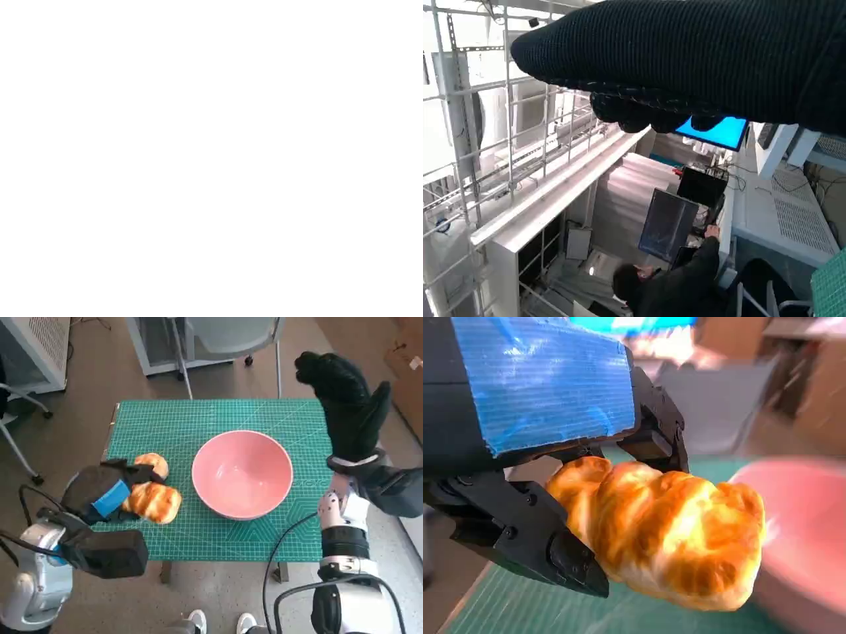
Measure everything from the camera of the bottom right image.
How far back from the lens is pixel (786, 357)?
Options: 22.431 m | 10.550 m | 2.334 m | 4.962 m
2.334 m
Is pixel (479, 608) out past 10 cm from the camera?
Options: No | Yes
Yes
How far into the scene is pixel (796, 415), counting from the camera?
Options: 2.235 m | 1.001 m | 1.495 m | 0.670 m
2.235 m
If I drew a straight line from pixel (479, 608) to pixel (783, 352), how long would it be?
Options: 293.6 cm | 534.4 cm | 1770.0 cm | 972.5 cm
293.6 cm
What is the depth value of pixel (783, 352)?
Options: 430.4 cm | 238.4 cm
238.4 cm
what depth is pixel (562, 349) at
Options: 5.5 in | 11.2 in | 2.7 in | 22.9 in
2.7 in
